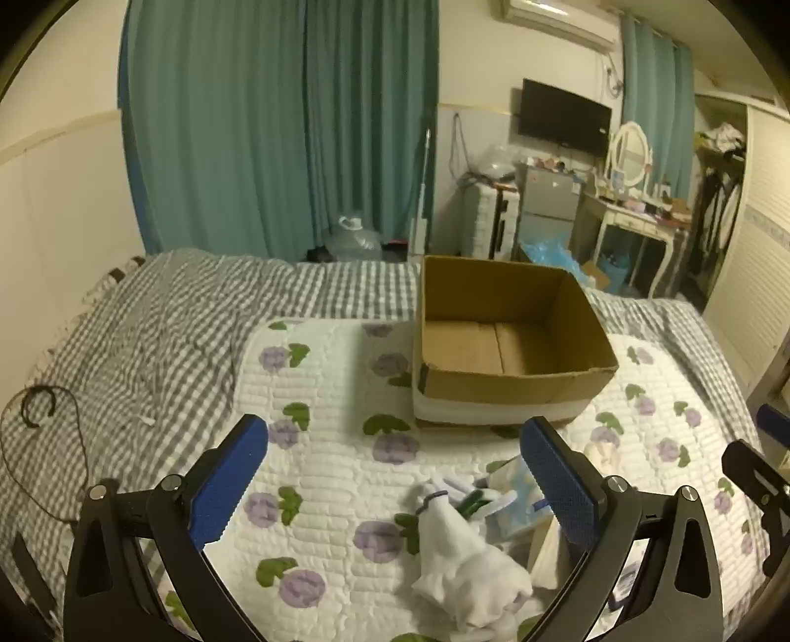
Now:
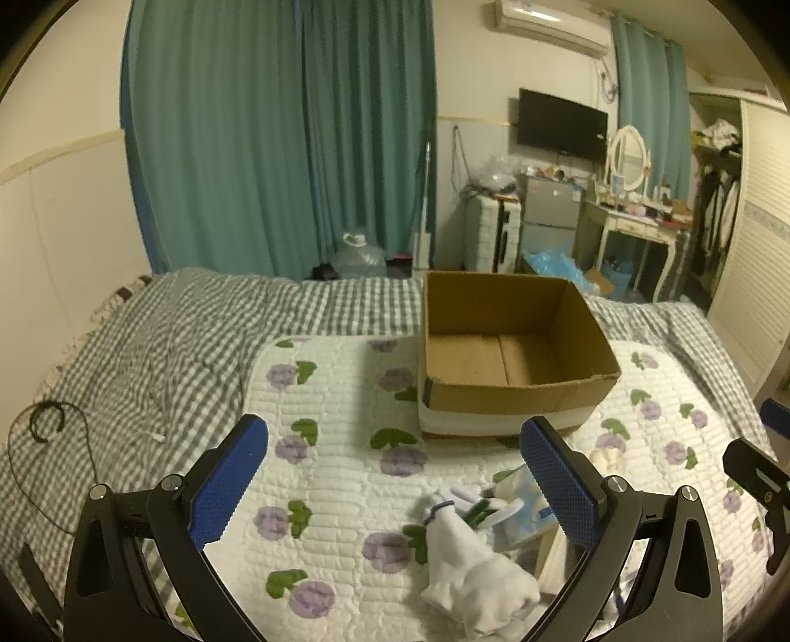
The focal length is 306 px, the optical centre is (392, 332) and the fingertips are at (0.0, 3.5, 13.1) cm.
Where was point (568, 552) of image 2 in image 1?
[561, 545]
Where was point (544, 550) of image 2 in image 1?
[537, 543]
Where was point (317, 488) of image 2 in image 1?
[308, 474]
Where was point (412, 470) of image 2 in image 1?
[404, 458]
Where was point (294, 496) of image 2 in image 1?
[284, 482]
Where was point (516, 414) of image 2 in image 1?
[512, 403]
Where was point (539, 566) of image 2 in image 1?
[532, 559]
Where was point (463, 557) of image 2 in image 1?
[456, 549]
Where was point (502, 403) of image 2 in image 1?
[497, 392]
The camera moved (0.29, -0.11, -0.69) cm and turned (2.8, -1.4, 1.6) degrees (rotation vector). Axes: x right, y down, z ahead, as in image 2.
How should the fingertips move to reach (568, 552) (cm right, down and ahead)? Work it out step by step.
Same point in image 1: (561, 545)
Lens distortion: too large to triangulate
Estimated depth ≈ 18.7 cm
Right of the camera ≈ 16.0 cm
Down from the camera ≈ 20.0 cm
Offset = (right, down, depth) - fingertips = (16.0, 20.0, 18.7) - (0.0, 3.5, 13.1) = (16.0, 16.5, 5.6) cm
Is that point where the fingertips would close? no
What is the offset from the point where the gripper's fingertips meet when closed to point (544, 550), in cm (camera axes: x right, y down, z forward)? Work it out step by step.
Same point in image 1: (537, 543)
Lens distortion: too large to triangulate
Estimated depth ≈ 19.6 cm
Right of the camera ≈ 13.7 cm
Down from the camera ≈ 19.6 cm
Offset = (right, down, depth) - fingertips = (13.7, 19.6, 19.6) - (0.0, 3.5, 13.1) = (13.7, 16.1, 6.5) cm
Is that point where the fingertips would close? no
